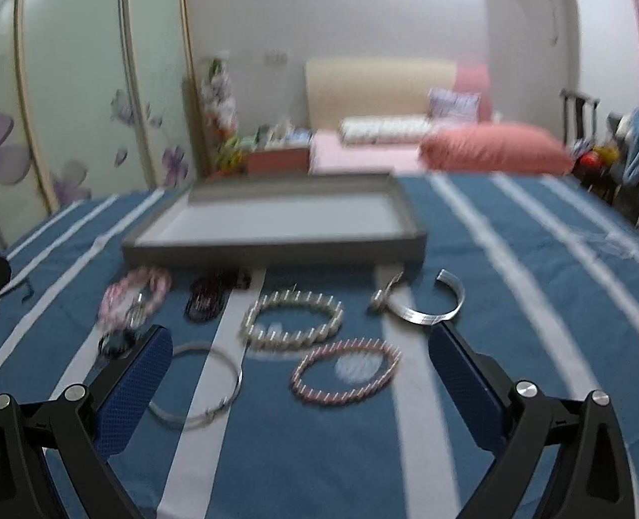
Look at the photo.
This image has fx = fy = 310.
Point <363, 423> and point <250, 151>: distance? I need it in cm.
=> I'd say 207.8 cm.
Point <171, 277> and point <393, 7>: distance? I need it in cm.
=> I'd say 245.9 cm.
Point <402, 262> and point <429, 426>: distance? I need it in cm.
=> I'd say 16.0 cm.
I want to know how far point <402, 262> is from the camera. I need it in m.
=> Maybe 0.281 m.
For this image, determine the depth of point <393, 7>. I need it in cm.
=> Roughly 169.2 cm.
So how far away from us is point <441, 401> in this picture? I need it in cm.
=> I'd estimate 16.4 cm.
